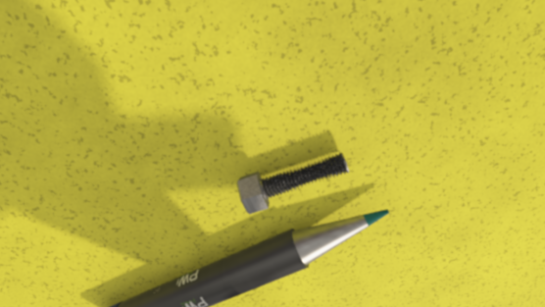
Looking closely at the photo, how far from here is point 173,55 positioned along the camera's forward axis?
7.0cm

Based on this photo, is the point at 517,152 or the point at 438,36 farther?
the point at 517,152

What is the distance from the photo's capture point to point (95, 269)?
0.105m

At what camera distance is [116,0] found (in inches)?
2.46

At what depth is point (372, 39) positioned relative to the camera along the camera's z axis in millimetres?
73

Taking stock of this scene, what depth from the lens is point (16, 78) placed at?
2.69 inches

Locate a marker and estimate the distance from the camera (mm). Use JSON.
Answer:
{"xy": [231, 276], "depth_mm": 98}

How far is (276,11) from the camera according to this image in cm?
6.7

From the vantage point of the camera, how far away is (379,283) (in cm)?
12.7

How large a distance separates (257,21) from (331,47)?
0.017 meters

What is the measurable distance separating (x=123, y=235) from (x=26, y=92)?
0.048m

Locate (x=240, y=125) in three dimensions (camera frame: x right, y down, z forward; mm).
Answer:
(-8, -7, 81)

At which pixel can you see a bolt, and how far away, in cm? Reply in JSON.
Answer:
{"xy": [263, 189], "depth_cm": 8.5}

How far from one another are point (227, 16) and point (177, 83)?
0.061ft

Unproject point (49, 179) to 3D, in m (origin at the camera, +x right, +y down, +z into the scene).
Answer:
(-0.058, 0.007, 0.084)

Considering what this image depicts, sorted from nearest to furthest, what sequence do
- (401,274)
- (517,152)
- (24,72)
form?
(24,72), (517,152), (401,274)

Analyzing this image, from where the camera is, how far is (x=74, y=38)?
6.5 centimetres

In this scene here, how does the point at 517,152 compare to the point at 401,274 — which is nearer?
the point at 517,152

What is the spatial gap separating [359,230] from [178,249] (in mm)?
56
